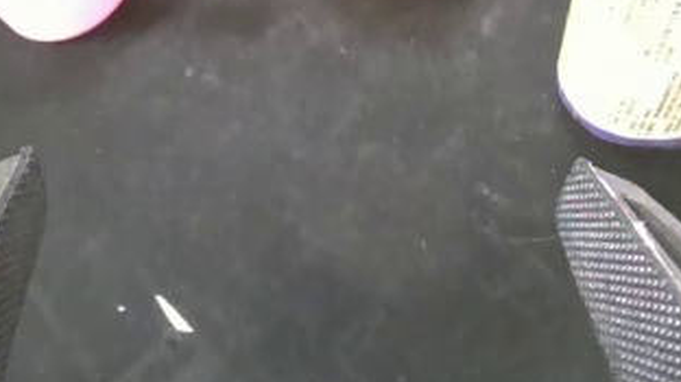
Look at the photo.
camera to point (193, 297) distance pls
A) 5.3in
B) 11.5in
B
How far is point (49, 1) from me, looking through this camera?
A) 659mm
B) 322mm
B
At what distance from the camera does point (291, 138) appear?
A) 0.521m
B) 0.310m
B
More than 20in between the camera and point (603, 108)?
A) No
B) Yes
A
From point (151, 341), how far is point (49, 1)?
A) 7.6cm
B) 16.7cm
B
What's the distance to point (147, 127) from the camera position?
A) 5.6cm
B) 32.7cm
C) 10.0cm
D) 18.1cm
B
